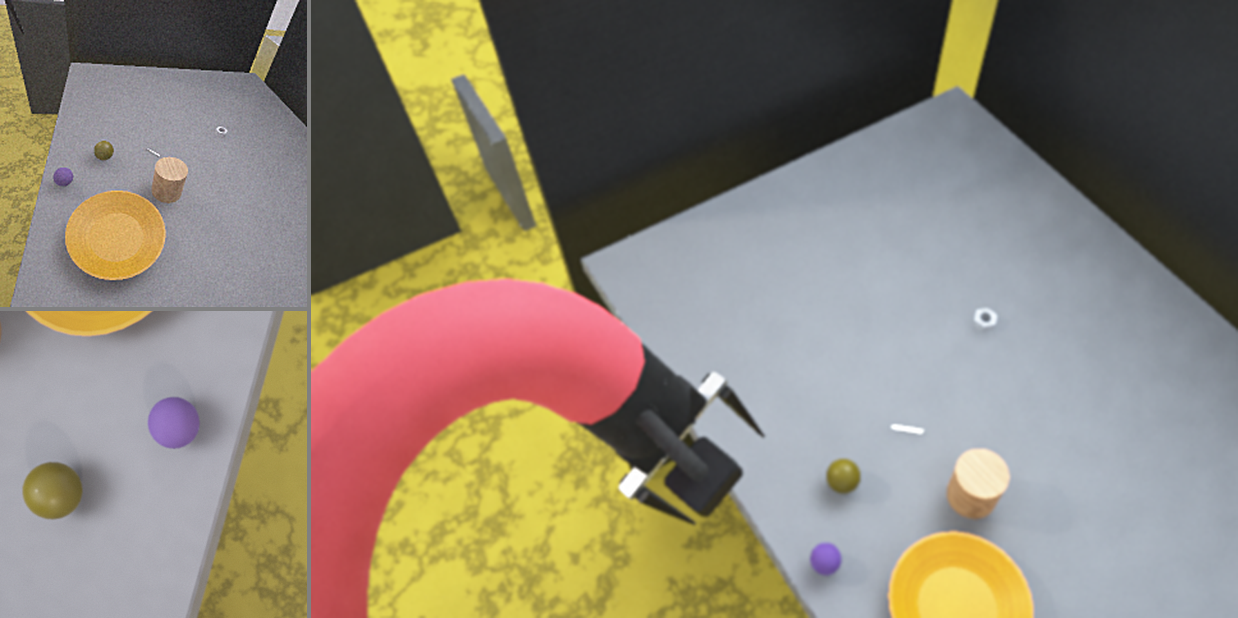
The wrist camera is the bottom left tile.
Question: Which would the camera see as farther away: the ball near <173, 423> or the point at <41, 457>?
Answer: point at <41, 457>

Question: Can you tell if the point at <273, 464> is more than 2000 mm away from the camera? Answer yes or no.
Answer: No

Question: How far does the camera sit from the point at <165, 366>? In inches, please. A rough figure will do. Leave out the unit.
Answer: 15

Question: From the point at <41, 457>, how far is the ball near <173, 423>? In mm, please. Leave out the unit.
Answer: 120

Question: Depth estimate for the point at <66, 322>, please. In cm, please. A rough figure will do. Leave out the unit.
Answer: 38

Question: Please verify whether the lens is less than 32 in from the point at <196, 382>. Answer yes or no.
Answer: Yes

